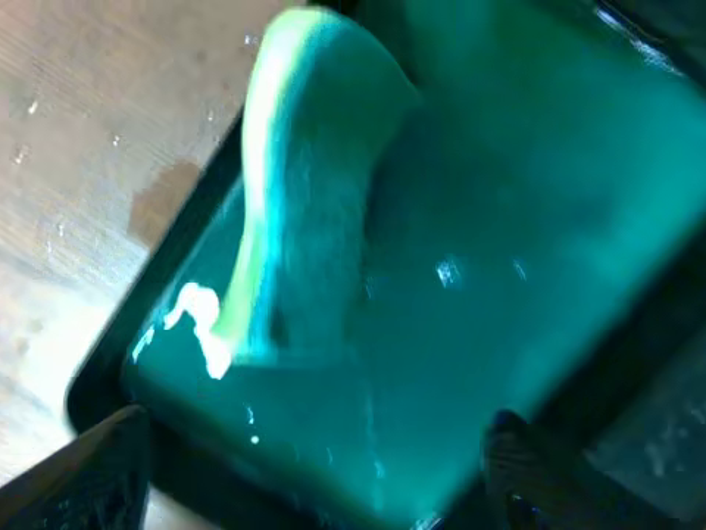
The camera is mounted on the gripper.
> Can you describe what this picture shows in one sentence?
A curved teal object with a pale green edge sits in a dark-rimmed tray with a glossy teal interior, on a light brown surface, with dark gripper fingers at the bottom of the view.
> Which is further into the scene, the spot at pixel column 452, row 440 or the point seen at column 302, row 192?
The spot at pixel column 452, row 440.
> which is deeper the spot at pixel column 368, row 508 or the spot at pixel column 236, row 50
The spot at pixel column 368, row 508.
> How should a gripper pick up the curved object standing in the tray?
Gently, by its opposite sides.
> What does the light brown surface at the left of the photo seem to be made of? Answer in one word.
Wood
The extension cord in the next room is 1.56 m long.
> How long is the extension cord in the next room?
The extension cord is 1.56 m long.
